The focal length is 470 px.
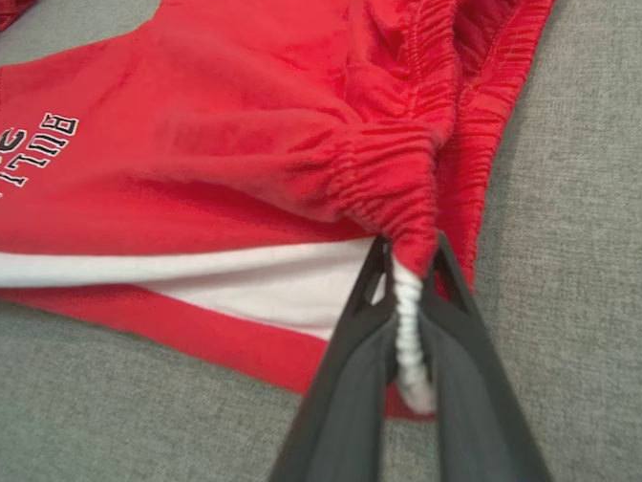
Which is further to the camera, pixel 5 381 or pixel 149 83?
pixel 149 83

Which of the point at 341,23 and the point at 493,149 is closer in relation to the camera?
the point at 493,149

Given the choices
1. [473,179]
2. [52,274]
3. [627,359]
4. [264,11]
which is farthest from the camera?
[264,11]

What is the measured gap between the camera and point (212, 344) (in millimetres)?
155

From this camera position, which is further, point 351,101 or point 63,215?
point 63,215

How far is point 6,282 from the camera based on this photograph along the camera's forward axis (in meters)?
0.184

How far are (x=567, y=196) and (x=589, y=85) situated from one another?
0.043 m

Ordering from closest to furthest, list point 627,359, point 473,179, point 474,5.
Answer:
point 627,359
point 473,179
point 474,5

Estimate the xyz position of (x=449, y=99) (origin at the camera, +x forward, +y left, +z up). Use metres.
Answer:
(0.135, -0.038, 0.042)

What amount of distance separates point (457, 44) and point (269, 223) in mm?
89

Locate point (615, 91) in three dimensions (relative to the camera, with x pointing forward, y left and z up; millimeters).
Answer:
(134, -93, 47)

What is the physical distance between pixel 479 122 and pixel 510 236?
36 millimetres

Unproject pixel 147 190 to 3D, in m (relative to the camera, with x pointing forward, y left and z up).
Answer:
(0.177, 0.061, 0.018)

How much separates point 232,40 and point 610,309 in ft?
0.581

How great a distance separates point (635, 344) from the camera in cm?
10.5

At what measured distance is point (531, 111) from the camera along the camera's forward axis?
143 millimetres

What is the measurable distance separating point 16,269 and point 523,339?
0.562ft

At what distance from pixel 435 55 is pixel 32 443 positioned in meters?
0.185

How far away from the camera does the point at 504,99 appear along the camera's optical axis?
0.140m

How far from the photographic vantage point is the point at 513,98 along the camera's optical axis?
0.459ft

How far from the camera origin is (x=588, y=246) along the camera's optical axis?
11.9 cm

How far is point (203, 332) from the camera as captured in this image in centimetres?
15.7

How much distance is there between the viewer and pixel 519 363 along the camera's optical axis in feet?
0.379
